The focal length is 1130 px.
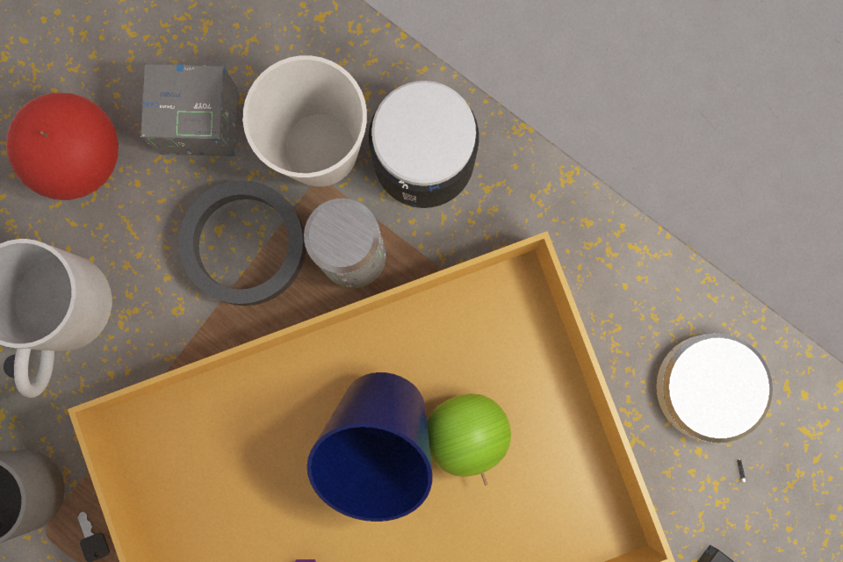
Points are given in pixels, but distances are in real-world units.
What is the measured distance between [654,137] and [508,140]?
2.275 ft

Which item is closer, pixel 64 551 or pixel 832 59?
pixel 64 551

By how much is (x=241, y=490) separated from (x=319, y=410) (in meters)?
0.088

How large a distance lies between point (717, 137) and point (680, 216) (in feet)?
0.405

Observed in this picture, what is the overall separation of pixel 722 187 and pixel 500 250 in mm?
808

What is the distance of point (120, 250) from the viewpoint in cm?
92.2

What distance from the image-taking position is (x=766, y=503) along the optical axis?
0.902 m

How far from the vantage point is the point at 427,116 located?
82.4 cm

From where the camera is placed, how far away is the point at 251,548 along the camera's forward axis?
35.31 inches

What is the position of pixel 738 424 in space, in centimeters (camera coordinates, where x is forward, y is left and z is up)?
(87.2, -24.5, -11.1)

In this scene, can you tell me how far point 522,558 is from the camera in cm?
89.5

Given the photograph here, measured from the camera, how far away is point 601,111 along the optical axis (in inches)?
61.93

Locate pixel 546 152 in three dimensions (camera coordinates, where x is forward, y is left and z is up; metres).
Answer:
(0.928, -0.103, 0.106)

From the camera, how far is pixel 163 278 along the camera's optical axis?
920mm

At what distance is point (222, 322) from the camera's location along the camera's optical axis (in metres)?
0.915

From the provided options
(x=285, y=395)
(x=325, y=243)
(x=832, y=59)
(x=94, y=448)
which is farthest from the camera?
(x=832, y=59)

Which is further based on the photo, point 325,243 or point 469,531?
point 469,531

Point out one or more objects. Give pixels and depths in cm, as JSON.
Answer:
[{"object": "cup", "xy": [306, 119], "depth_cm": 92.6}, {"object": "mug", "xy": [46, 305], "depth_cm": 91.4}]
